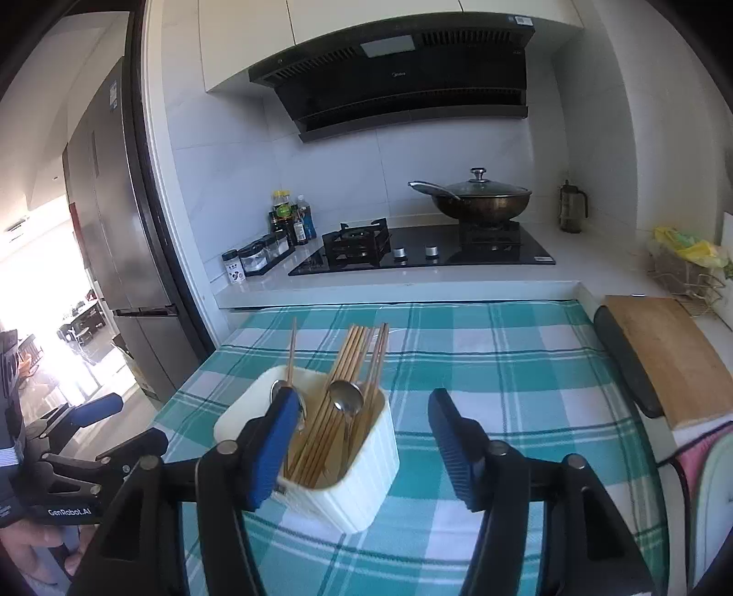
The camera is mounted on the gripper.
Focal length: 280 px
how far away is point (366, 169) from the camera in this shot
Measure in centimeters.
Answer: 105cm
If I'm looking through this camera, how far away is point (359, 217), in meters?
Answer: 1.16m
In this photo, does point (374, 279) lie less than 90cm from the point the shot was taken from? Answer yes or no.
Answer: yes
